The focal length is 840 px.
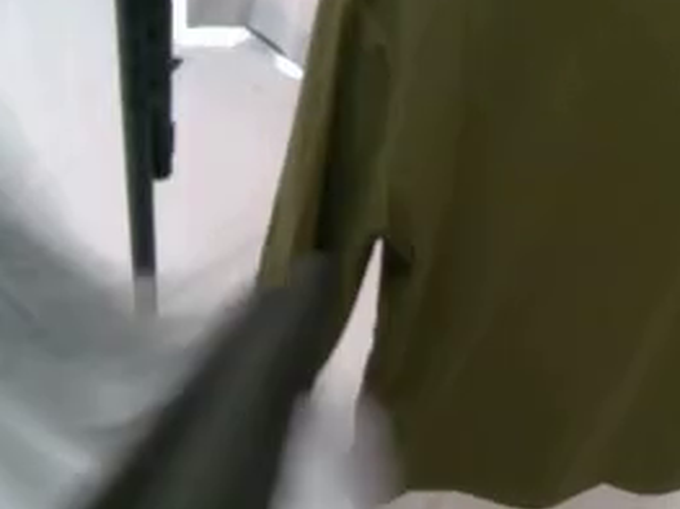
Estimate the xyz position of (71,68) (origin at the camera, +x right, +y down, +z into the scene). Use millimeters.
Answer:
(-476, -339, 1696)

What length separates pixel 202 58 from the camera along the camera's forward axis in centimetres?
178.5

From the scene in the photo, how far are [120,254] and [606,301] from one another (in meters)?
0.996

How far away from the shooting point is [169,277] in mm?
1394

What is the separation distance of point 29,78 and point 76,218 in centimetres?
35.6

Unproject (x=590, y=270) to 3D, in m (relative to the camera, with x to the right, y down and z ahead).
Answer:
(0.167, 0.010, 0.543)

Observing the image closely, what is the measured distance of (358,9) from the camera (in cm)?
39.7

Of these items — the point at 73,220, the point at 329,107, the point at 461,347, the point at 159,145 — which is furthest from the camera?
the point at 73,220

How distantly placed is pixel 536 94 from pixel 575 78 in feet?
0.073

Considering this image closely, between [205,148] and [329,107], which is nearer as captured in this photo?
[329,107]

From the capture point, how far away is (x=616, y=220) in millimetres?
514

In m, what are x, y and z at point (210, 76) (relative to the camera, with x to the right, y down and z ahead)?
(-0.240, -0.347, 1.753)

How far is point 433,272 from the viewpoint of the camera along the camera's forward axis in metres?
0.537

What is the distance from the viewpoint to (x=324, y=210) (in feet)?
1.548

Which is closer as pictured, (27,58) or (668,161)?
(668,161)

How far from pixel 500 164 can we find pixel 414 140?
62mm

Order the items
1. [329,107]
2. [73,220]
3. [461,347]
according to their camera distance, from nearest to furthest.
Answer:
[329,107], [461,347], [73,220]

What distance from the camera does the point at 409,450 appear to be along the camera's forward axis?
2.227ft

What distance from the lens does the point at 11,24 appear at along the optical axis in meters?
1.753

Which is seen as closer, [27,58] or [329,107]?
[329,107]

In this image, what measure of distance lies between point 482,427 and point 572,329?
5.03 inches

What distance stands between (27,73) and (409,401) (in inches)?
50.25

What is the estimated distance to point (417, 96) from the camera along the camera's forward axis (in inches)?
16.82
